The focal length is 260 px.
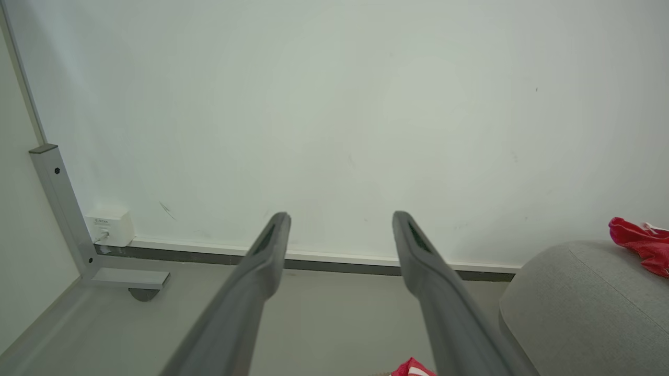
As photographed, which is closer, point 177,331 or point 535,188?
point 177,331

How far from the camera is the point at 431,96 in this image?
576 millimetres

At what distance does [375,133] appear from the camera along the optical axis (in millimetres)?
609

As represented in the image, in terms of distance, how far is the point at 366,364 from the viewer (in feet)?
1.877

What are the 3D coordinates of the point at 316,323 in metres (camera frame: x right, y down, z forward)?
(-0.047, 0.318, 0.646)

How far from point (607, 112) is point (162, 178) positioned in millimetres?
1138

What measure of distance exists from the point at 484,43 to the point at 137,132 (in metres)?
0.800

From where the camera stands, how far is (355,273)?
81.7 centimetres

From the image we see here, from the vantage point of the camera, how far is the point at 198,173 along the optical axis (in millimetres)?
633

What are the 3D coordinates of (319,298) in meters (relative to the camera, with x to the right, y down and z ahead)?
(-0.042, 0.281, 0.714)

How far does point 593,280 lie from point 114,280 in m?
0.988

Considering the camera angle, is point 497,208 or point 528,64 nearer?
point 528,64

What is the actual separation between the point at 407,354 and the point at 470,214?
417 millimetres

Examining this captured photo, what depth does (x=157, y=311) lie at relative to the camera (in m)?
0.603

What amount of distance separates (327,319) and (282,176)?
1.275 ft

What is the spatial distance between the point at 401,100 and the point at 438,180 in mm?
235

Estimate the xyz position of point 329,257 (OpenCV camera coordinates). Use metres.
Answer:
(-0.016, 0.177, 0.769)

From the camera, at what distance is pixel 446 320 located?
0.064m

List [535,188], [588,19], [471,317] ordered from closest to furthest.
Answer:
[471,317], [588,19], [535,188]

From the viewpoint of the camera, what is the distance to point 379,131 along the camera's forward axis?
607mm

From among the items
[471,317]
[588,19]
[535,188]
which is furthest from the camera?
[535,188]

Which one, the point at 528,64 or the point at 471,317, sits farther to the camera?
the point at 528,64

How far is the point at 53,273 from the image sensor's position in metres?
0.486
